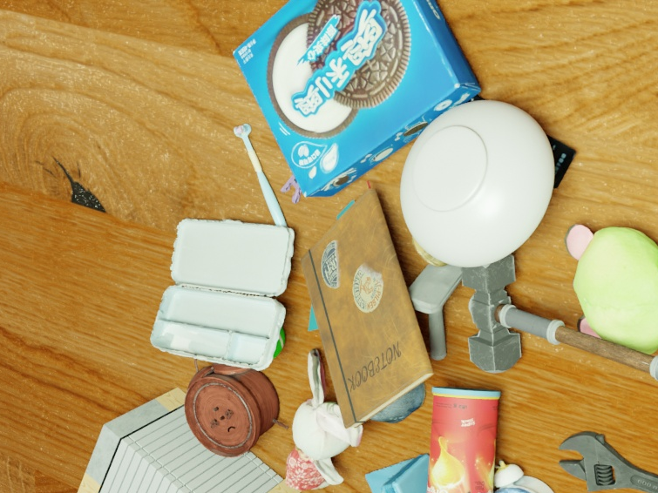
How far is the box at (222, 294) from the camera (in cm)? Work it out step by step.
Opposite edges: (236, 220), (212, 362)
Physical size parallel to the image plane ≈ 18.7 cm
Size in the image = √((236 − 212)² + (362 − 220)²) = 144 px
Focal length ≈ 800 px
Distance from the camera = focal length × physical size / size in the image = 800 × 18.7 / 144 = 103.9 cm
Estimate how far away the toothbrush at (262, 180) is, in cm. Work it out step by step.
Opposite edges: (240, 125), (285, 227)
Physical size parallel to the image plane ≈ 14.1 cm
Size in the image = √((285 − 240)² + (227 − 125)²) = 111 px
Distance from the camera = focal length × physical size / size in the image = 800 × 14.1 / 111 = 101.6 cm
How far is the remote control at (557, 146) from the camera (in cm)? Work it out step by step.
Opposite edges: (476, 96), (560, 183)
Physical size parallel to the image plane ≈ 13.1 cm
Size in the image = √((560 − 476)² + (183 − 96)²) = 121 px
Distance from the camera = focal length × physical size / size in the image = 800 × 13.1 / 121 = 86.6 cm
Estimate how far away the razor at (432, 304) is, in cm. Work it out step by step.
Opposite edges: (451, 265), (432, 359)
Physical size parallel to the image plane ≈ 11.3 cm
Size in the image = √((451 − 432)² + (359 − 265)²) = 96 px
Distance from the camera = focal length × physical size / size in the image = 800 × 11.3 / 96 = 94.2 cm
